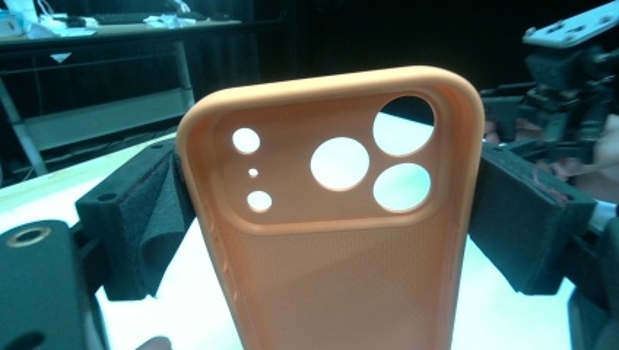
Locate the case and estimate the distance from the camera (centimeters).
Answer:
(336,241), 9.6 centimeters

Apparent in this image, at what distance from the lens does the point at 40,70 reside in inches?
53.92

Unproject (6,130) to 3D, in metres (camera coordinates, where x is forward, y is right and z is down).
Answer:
(1.296, -1.250, -0.185)

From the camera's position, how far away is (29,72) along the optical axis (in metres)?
1.345

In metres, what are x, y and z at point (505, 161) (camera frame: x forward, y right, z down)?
(0.082, 0.051, -0.004)

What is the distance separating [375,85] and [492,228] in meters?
0.049

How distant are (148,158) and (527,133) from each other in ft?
1.082

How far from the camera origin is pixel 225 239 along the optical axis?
0.318 ft

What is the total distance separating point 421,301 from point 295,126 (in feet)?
0.230

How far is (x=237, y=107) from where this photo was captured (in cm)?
7.9

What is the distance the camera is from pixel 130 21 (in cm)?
124.4

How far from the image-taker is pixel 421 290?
0.335ft

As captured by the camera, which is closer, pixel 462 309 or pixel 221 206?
pixel 221 206

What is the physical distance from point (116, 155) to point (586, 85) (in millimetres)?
571

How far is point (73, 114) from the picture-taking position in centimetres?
147.2

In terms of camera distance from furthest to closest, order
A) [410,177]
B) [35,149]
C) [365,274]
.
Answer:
[35,149] → [410,177] → [365,274]

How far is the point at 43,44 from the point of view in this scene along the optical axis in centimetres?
87.0

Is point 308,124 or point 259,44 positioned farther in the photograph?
point 259,44
